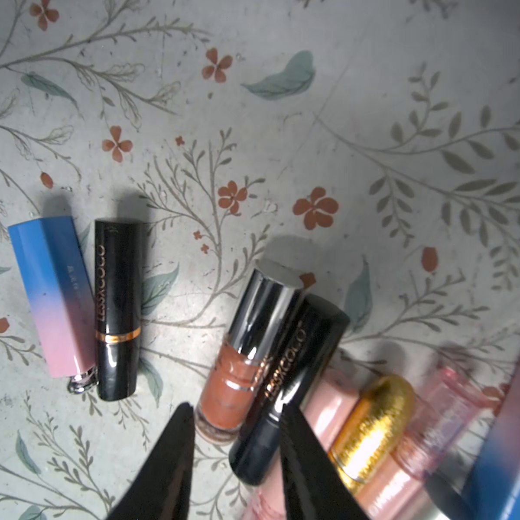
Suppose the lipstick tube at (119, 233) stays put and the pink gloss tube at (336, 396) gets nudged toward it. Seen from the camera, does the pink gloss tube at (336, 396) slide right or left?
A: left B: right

A

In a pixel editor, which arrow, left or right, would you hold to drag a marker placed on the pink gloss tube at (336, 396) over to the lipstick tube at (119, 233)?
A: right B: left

B

